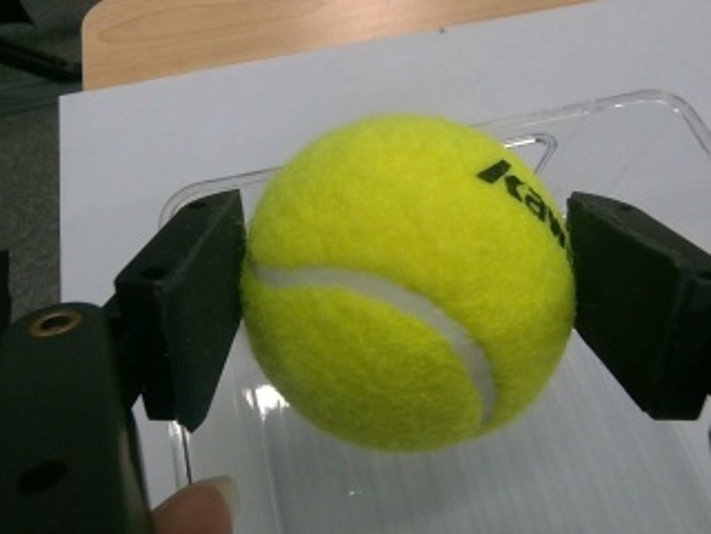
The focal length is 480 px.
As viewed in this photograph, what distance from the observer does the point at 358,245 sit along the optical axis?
64 mm

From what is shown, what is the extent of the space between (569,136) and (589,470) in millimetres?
149

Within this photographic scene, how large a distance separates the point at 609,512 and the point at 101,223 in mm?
231

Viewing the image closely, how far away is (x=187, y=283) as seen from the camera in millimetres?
72

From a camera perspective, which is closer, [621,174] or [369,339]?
[369,339]

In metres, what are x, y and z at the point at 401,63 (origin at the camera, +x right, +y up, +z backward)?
(0.024, 0.105, -0.248)

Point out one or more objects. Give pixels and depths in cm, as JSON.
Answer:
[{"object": "ball", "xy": [407, 277], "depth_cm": 6.3}, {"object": "tray floor", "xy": [683, 181], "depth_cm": 21.7}]

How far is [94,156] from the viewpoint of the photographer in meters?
0.23

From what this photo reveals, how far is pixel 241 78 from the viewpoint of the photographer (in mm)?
246

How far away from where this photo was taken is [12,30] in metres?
1.16

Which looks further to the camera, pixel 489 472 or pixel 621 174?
pixel 621 174

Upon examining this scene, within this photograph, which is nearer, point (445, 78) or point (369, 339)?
point (369, 339)

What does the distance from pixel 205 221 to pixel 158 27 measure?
0.26 metres

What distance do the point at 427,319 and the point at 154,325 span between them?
0.04 metres

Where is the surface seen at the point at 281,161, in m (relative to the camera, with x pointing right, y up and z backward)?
(-0.034, 0.049, -0.225)

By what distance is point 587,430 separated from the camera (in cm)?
17.4

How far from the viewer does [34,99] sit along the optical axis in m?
1.08

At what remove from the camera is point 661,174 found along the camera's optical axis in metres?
0.22
